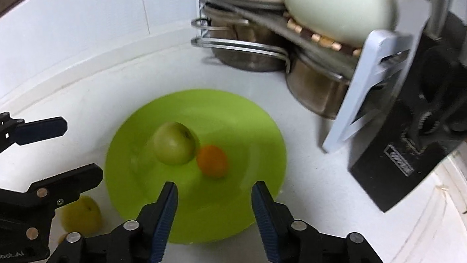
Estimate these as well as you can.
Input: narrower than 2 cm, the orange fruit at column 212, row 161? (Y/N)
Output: N
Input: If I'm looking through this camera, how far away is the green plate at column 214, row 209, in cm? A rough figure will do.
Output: 20 cm
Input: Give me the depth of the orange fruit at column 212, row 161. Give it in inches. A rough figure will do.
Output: 9 in
